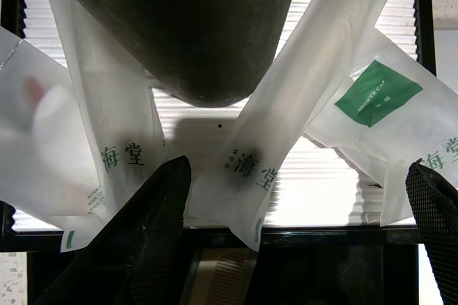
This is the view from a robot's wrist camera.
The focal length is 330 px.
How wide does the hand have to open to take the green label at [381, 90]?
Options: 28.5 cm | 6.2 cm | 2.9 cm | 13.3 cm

2.9 cm

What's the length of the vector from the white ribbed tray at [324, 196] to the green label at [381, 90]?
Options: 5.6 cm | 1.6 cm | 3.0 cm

5.6 cm

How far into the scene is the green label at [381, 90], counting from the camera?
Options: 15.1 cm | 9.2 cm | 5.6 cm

15.1 cm

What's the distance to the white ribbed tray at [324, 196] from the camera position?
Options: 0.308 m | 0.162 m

0.162 m

